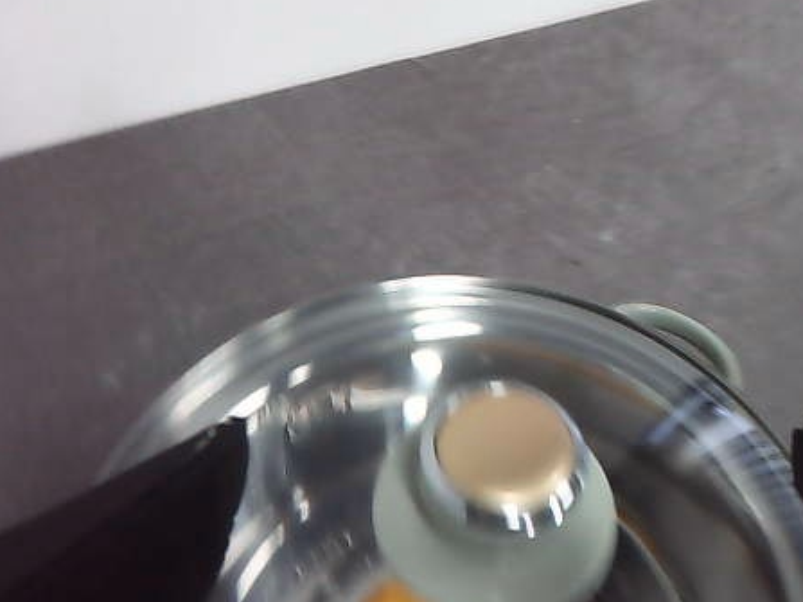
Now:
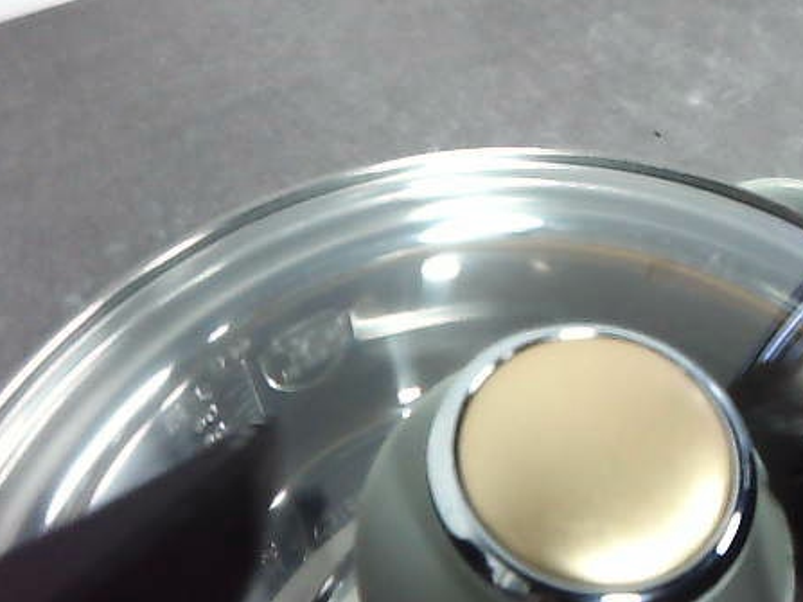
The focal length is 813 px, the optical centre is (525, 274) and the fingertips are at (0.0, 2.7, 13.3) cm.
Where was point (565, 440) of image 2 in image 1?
[492, 442]
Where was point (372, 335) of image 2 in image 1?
[367, 400]
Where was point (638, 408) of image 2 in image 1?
[530, 427]
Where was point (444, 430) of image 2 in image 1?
[428, 436]
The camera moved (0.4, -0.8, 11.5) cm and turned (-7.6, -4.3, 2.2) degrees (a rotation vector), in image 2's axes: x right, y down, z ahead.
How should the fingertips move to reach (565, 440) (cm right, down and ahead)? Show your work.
Same point in image 1: (492, 442)
Lens distortion: small
Without the rotation = (492, 442) rotated by (7.6, 4.3, -2.2) degrees = (557, 332)
Shift in y = 332 - 440 = -108 px
Pixels from centre = 332 - 274 = 58 px
Depth = (focal length * move down - pixels from centre * move ahead) / shift = (813 * (-0.8) - 58 * 11.5) / (-108) = (-650.4 - 667) / (-108) = -1317.4 / (-108) = 12.2 cm
Right of the camera = (x - centre x) * depth / focal length = (565 - 525) * 12.2 / 813 = 0.6 cm
Down from the camera = (y - centre y) * depth / focal length = (440 - 274) * 12.2 / 813 = 2.5 cm
Offset = (right, down, depth) - fingertips = (0.6, 2.5, 12.2) - (0.0, 2.7, 13.3) = (0.6, -0.2, -1.1) cm
Between the fingers? yes
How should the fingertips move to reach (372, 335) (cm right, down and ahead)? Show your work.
Same point in image 1: (367, 400)
Lens distortion: small
Without the rotation = (367, 400) rotated by (7.6, 4.3, -2.2) degrees = (434, 295)
Shift in x = 434 - 372 = 62 px
Pixels from centre = 434 - 525 = -91 px
Depth = (focal length * move right - pixels from centre * move ahead) / shift = (813 * 0.4 - (-91) * 11.5) / 62 = (325.2 - (-1046.5)) / 62 = 1371.7 / 62 = 22.1 cm
Right of the camera = (x - centre x) * depth / focal length = (372 - 525) * 22.1 / 813 = -4.2 cm
Down from the camera = (y - centre y) * depth / focal length = (335 - 274) * 22.1 / 813 = 1.7 cm
Offset = (right, down, depth) - fingertips = (-4.2, 1.7, 22.1) - (0.0, 2.7, 13.3) = (-4.2, -1.0, 8.8) cm
Between the fingers? no
